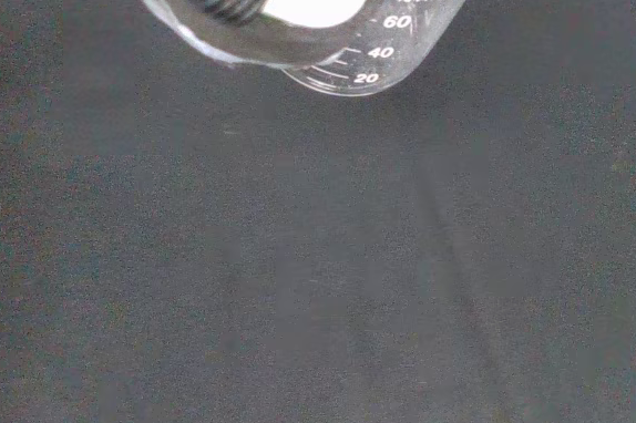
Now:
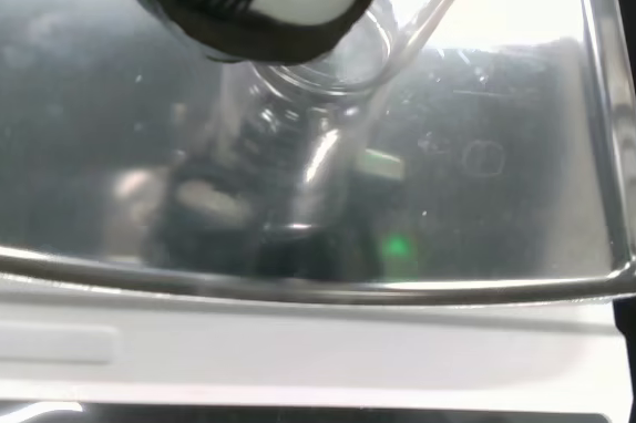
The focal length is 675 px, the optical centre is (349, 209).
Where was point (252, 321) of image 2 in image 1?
out of view
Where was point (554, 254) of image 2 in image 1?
out of view
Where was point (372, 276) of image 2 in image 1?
out of view
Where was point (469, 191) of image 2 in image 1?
out of view
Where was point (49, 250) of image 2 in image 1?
out of view
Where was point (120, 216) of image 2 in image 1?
out of view
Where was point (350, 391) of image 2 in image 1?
out of view
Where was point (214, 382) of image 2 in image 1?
out of view
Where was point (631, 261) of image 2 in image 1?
out of view
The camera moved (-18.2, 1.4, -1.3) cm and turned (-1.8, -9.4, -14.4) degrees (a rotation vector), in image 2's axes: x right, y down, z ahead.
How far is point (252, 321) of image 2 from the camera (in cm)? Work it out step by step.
Same point in image 1: out of view, so can't triangulate
Depth ≈ 17.2 cm
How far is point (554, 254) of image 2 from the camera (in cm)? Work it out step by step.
Same point in image 1: out of view, so can't triangulate
Depth ≈ 18.0 cm
